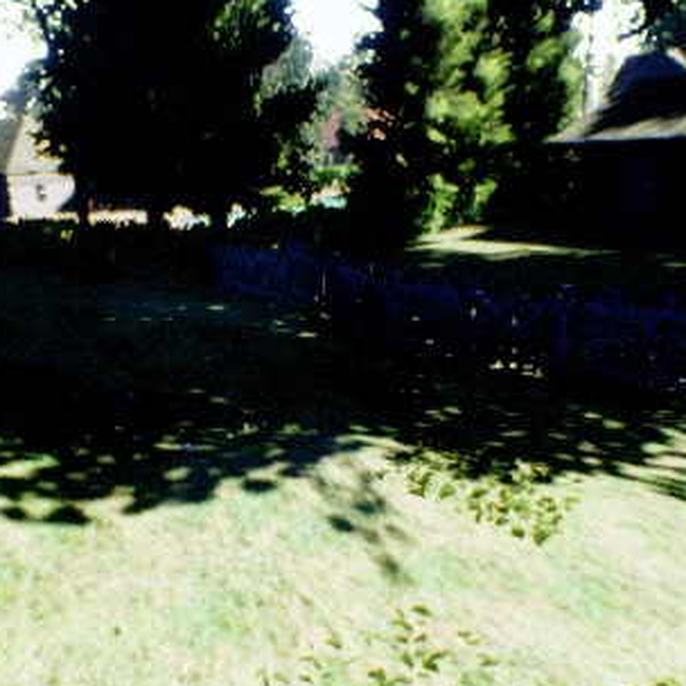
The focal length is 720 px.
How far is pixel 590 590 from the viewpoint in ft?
16.0

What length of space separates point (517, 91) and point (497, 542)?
4055cm

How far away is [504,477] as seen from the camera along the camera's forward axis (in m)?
6.37

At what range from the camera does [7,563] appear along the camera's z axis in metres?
4.22

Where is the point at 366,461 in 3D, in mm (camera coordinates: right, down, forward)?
(171, 1050, 6306)

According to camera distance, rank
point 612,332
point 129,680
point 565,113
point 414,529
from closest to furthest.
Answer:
1. point 129,680
2. point 414,529
3. point 612,332
4. point 565,113

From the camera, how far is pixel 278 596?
4148mm

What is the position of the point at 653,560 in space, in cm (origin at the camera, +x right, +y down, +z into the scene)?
(213, 155, 533)

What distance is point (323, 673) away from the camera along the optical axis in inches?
143

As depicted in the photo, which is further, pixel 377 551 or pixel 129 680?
pixel 377 551

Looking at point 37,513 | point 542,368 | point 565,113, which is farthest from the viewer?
point 565,113

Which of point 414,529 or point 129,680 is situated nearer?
point 129,680

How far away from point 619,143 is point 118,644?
30.6 metres

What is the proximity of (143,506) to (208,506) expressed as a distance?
489 millimetres

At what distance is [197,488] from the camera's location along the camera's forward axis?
17.9ft

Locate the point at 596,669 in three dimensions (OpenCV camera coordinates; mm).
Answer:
(1361, 1802, 4077)

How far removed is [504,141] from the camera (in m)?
37.9

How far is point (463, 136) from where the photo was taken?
3360 centimetres

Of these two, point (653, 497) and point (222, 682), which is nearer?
point (222, 682)

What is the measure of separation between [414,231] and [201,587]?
27.9 m

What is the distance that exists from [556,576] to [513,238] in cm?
2728

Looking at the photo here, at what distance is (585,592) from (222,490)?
2595mm

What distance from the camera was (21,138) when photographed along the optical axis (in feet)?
189
